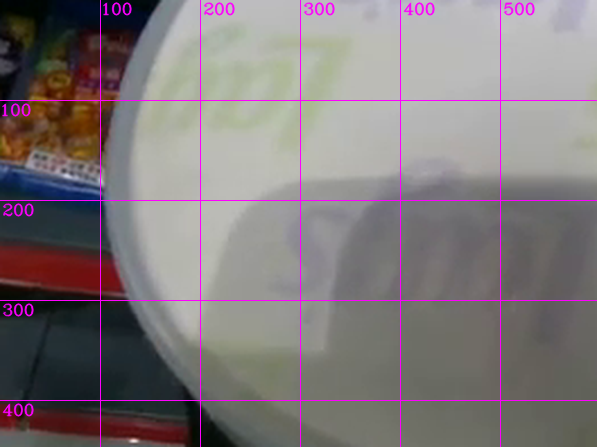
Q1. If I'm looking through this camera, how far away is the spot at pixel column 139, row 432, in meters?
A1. 1.085 m

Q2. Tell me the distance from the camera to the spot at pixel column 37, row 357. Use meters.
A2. 1.104 m

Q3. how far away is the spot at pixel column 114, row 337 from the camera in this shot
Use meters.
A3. 1.119 m

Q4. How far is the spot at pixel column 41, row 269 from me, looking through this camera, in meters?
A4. 0.760 m

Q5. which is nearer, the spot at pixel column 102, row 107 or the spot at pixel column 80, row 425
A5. the spot at pixel column 102, row 107

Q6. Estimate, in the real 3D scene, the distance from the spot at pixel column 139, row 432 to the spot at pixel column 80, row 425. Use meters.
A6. 0.081 m

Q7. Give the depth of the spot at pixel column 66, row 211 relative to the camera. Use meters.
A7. 0.759 m

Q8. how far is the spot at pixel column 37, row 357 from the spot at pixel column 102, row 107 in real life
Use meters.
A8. 0.475 m

